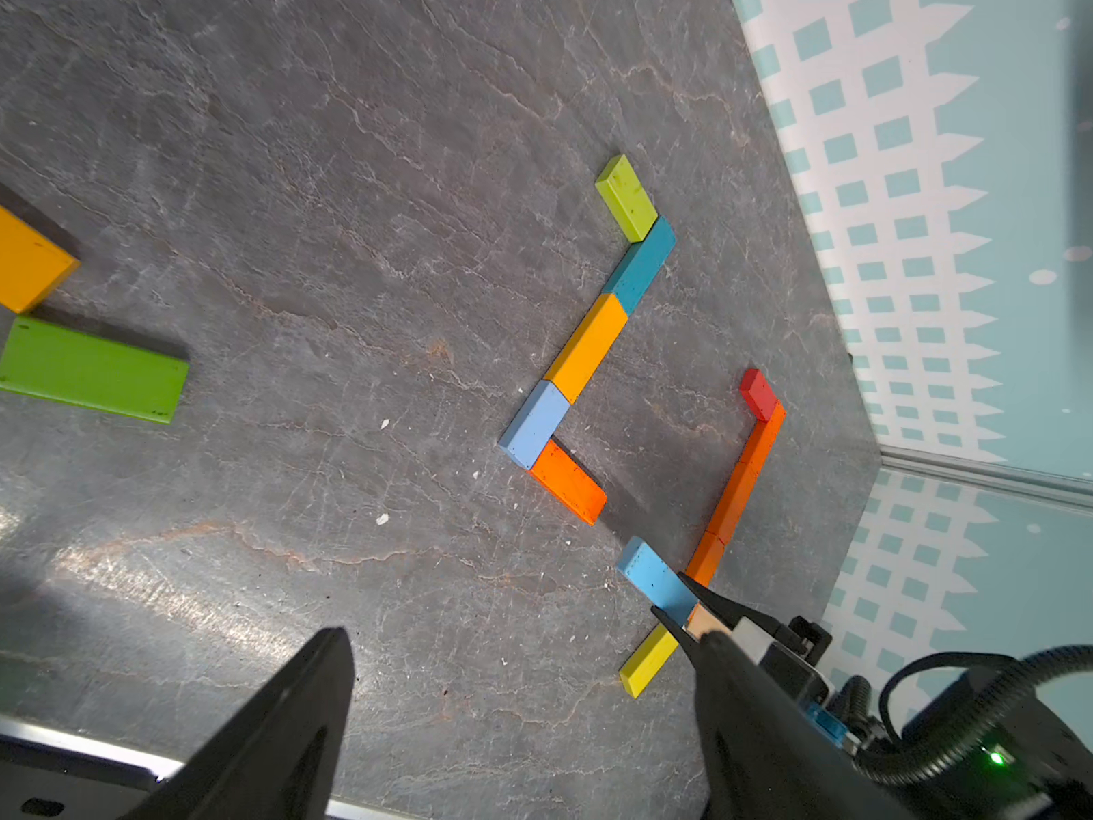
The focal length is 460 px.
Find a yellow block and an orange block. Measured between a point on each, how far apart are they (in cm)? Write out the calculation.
Yellow block: at (598, 331), depth ≈ 37.3 cm
Orange block: at (557, 471), depth ≈ 36.6 cm
Offset in the image plane ≈ 11.1 cm
Depth offset = 37.3 − 36.6 = 0.7 cm
Straight-line distance = √(offset in the image plane² + depth offset²) = √(11.1² + 0.7²) = 11.1 cm
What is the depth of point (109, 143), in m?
0.21
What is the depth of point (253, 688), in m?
0.27
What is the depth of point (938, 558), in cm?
75.2
